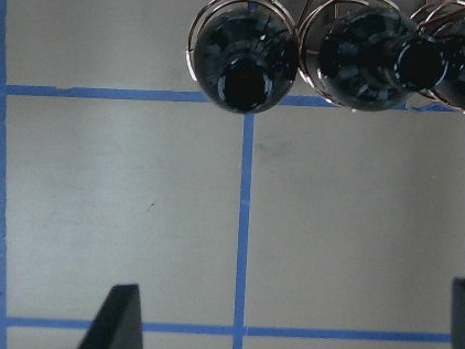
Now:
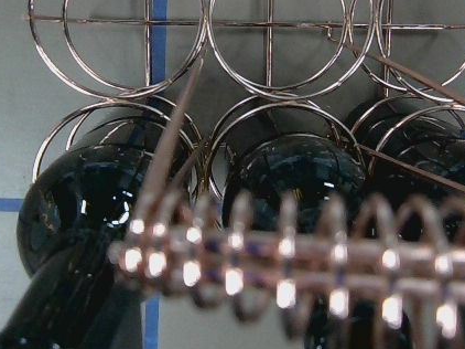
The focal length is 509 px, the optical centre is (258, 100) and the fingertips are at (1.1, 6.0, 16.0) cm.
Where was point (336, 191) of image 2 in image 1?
[398, 35]
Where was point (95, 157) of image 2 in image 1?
[234, 13]
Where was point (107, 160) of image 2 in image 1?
[243, 14]
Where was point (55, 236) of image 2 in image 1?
[224, 57]
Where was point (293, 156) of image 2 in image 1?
[365, 13]
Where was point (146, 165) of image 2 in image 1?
[268, 20]
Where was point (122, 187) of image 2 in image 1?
[258, 29]
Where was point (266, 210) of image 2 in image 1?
[348, 49]
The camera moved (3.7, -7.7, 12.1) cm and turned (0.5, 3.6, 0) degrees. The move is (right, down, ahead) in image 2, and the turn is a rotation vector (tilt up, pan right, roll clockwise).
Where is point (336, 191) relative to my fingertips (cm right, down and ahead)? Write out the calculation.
Match in image 1: (398, 35)
Lens distortion: small
Without the rotation = (398, 35) rotated by (-0.5, -3.6, 0) degrees = (364, 40)
Disparity in y = 40 − 191 = -151 px
Pixels from centre = 40 − 100 = -60 px
Depth = (focal length × move down − pixels from centre × move ahead) ÷ disparity = (509 × (-7.7) − (-60) × 12.1) ÷ (-151) = (-3919.3 − (-726)) ÷ (-151) = -3193.3 ÷ (-151) = 21.1 cm
Right of the camera = (x − centre x) × depth ÷ focal length = (336 − 258) × 21.1 ÷ 509 = 3.2 cm
Down from the camera = (y − centre y) × depth ÷ focal length = (191 − 100) × 21.1 ÷ 509 = 3.8 cm
Offset = (right, down, depth) − fingertips = (3.2, 3.8, 21.1) − (1.1, 6.0, 16.0) = (2.1, -2.2, 5.1) cm
Would closing now pinch that exact spot? no
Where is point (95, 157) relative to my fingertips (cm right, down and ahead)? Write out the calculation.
Match in image 1: (234, 13)
Lens distortion: small
Without the rotation = (234, 13) rotated by (-0.5, -3.6, 0) degrees = (202, 17)
Disparity in y = 17 − 157 = -140 px
Pixels from centre = 17 − 100 = -83 px
Depth = (focal length × move down − pixels from centre × move ahead) ÷ disparity = (509 × (-7.7) − (-83) × 12.1) ÷ (-140) = (-3919.3 − (-1004.3)) ÷ (-140) = -2915 ÷ (-140) = 20.8 cm
Right of the camera = (x − centre x) × depth ÷ focal length = (95 − 258) × 20.8 ÷ 509 = -6.7 cm
Down from the camera = (y − centre y) × depth ÷ focal length = (157 − 100) × 20.8 ÷ 509 = 2.3 cm
Offset = (right, down, depth) − fingertips = (-6.7, 2.3, 20.8) − (1.1, 6.0, 16.0) = (-7.8, -3.7, 4.8) cm
Would closing now pinch that exact spot? no
